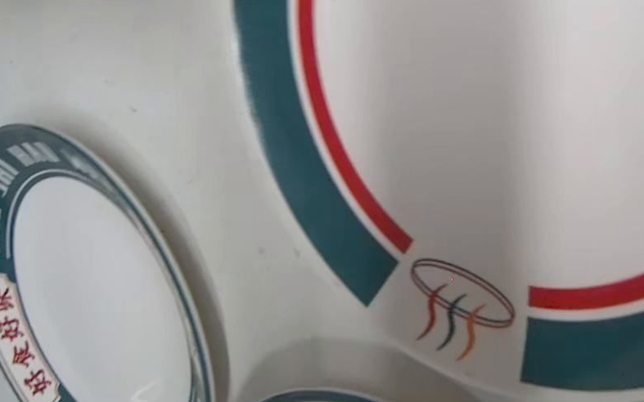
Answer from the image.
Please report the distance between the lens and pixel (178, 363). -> about 27.8 cm
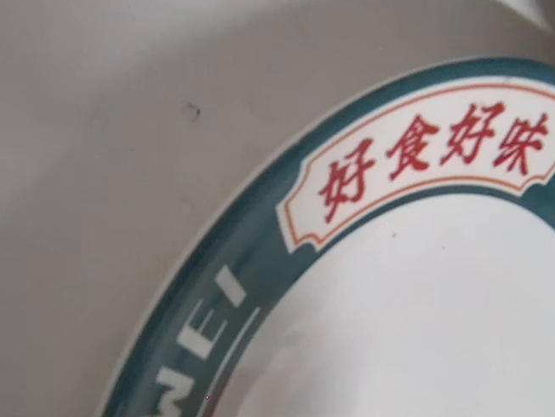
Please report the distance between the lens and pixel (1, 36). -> about 8.3 cm
